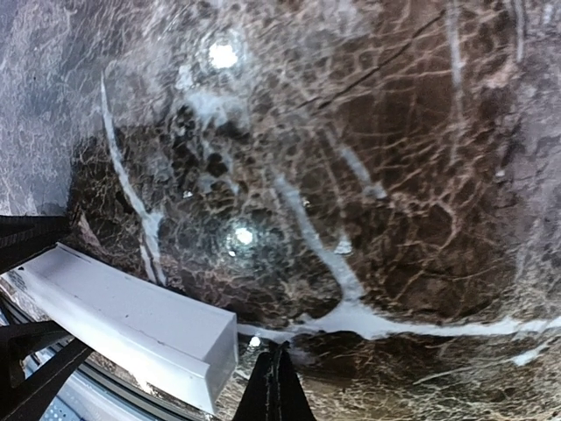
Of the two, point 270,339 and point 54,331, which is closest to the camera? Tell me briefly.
It's point 270,339.
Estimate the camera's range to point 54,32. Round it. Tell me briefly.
3 inches from the camera.
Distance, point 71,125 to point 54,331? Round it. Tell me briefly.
They're about 4 inches apart.
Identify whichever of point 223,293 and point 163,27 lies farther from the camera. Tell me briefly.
It would be point 223,293.
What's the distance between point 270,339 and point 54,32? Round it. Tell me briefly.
Estimated: 5 inches.
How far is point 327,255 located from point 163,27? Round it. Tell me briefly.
3 inches or so.
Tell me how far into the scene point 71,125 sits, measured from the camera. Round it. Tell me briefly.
Estimated at 3 inches.
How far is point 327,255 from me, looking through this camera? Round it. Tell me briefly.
Somewhere near 3 inches.
